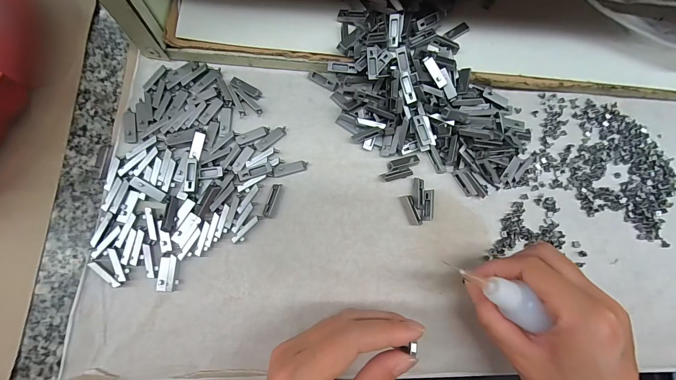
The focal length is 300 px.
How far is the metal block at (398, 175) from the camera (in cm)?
23.2
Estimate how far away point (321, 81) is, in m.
0.241
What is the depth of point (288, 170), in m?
0.226
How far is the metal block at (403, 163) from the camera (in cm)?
23.5
